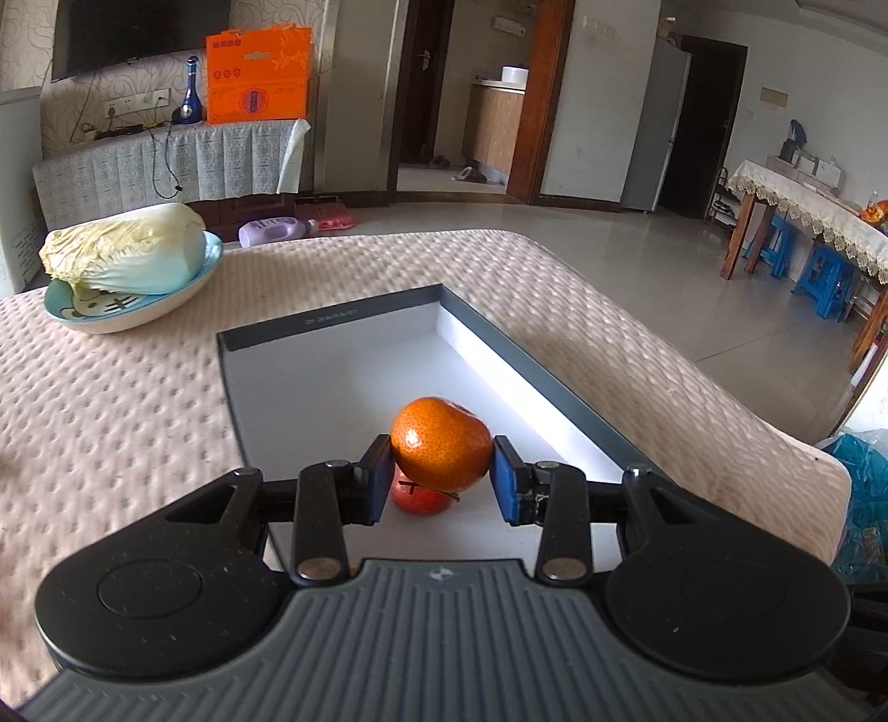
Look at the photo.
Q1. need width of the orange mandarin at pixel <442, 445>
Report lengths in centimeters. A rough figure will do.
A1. Maybe 4 centimeters.

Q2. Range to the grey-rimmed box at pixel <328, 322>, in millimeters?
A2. I'd say 280 millimeters.

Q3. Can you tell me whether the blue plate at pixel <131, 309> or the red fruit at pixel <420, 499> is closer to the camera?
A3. I'd say the red fruit.

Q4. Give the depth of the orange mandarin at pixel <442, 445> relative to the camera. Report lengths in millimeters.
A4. Its depth is about 130 millimeters.

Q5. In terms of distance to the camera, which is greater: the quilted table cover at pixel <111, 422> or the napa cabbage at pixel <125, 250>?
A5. It's the napa cabbage.

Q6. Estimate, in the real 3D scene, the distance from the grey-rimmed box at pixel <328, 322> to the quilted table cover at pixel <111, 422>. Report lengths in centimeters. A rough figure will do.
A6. It comes to 17 centimeters.

